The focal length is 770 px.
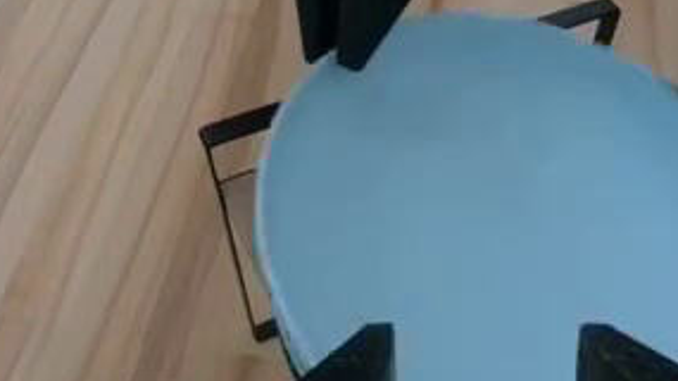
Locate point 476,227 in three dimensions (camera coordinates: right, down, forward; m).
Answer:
(0.048, 0.013, 0.263)

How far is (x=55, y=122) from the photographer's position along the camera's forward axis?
572 mm

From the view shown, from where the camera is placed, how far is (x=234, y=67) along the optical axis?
60.3 cm

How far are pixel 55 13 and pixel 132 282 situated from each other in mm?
268

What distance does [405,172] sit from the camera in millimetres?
267

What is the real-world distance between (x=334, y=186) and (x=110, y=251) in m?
0.289

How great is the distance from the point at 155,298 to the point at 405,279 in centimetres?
26.9

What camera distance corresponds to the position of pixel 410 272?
0.251m

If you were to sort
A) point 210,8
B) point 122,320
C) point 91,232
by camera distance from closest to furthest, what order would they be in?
point 122,320
point 91,232
point 210,8

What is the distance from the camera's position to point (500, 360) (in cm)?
23.8

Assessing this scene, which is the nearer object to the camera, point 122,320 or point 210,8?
point 122,320

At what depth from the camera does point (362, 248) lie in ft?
0.818

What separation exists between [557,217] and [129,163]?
1.164 ft

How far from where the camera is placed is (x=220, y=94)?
0.585 m

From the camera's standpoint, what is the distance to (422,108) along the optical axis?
27.7 centimetres

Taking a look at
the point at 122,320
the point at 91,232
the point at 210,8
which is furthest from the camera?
the point at 210,8

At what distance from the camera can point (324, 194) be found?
0.251 meters

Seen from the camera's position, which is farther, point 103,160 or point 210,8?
point 210,8

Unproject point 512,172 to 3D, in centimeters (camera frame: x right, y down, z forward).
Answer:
(6.4, -0.6, 27.6)

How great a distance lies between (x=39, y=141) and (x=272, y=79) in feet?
0.550

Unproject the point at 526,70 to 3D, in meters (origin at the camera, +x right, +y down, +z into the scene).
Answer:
(0.073, -0.046, 0.293)

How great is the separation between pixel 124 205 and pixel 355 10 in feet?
1.020
